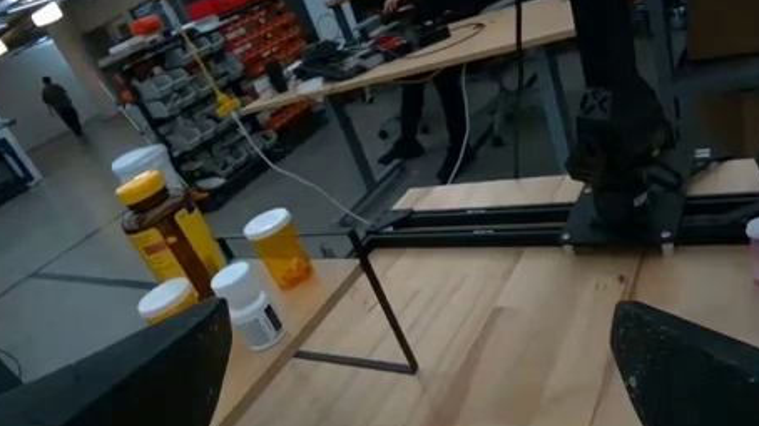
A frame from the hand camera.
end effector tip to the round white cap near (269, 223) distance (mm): 411
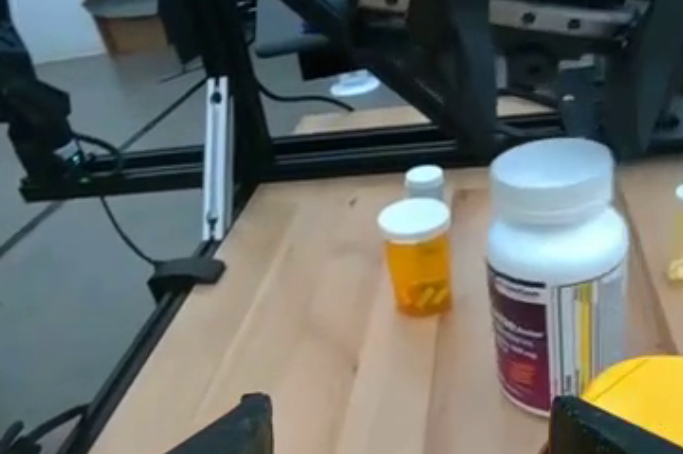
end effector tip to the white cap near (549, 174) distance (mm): 182
